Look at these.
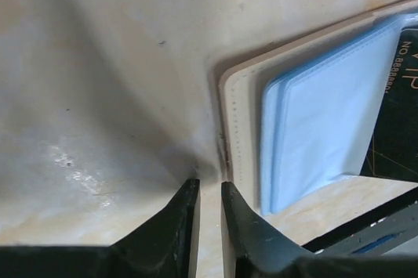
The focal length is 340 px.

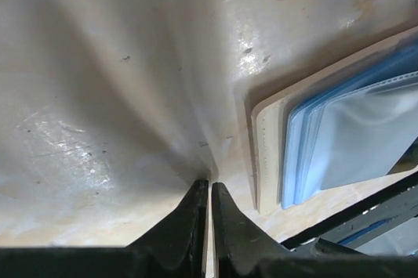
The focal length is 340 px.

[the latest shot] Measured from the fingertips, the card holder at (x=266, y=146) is 3cm away.
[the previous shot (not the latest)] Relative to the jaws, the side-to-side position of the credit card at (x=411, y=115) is 9cm to the right.
